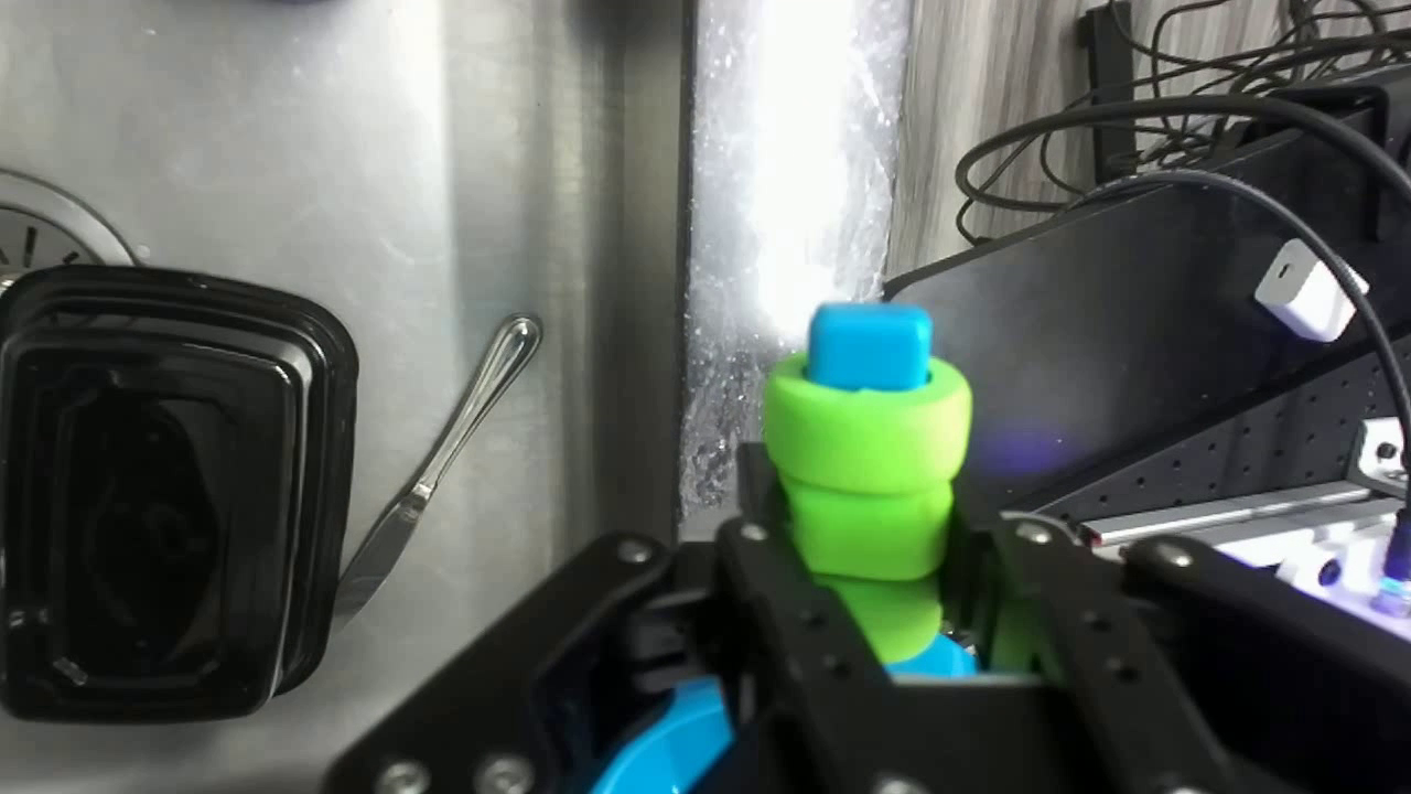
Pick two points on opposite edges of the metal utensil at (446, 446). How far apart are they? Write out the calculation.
Real size ≈ 19.5 cm
Endpoints: (333, 619), (532, 317)
Size in the image = √((532 − 333)² + (619 − 317)²) = 362 px
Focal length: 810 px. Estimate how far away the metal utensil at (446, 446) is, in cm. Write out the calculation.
Depth = focal length × real size ÷ size in the image = 810 × 19.5 ÷ 362 = 43.6 cm
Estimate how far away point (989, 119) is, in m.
1.371
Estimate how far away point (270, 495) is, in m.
0.370
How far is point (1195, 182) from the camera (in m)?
0.408
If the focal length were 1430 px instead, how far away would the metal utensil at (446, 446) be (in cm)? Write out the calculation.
Depth = focal length × real size ÷ size in the image = 1430 × 19.5 ÷ 362 = 77.0 cm
